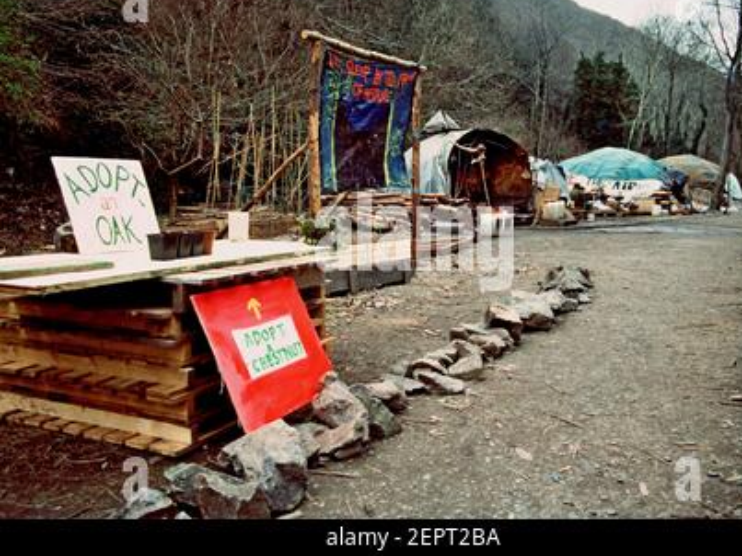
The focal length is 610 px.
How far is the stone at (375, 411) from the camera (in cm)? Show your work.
Edge pixels: (361, 383), (386, 438)
Physical size ≈ 27.5 cm
Apparent size = sqrt((386 - 361)^2 + (438 - 383)^2) = 60 px
Depth = focal length * physical size / apparent size = 610 * 27.5 / 60 = 279.6 cm
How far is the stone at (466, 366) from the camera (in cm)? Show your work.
Edge pixels: (447, 371), (484, 364)
Physical size ≈ 22.1 cm
Apparent size = sqrt((484 - 447)^2 + (371 - 364)^2) = 38 px
Depth = focal length * physical size / apparent size = 610 * 22.1 / 38 = 354.8 cm
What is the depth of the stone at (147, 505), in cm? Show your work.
Edge pixels: (120, 511), (176, 508)
Physical size ≈ 17.6 cm
Apparent size = sqrt((176 - 120)^2 + (511 - 508)^2) = 56 px
Depth = focal length * physical size / apparent size = 610 * 17.6 / 56 = 191.7 cm
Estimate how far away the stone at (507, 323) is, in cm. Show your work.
Edge pixels: (486, 308), (523, 331)
Physical size ≈ 30.9 cm
Apparent size = sqrt((523 - 486)^2 + (331 - 308)^2) = 44 px
Depth = focal length * physical size / apparent size = 610 * 30.9 / 44 = 428.4 cm
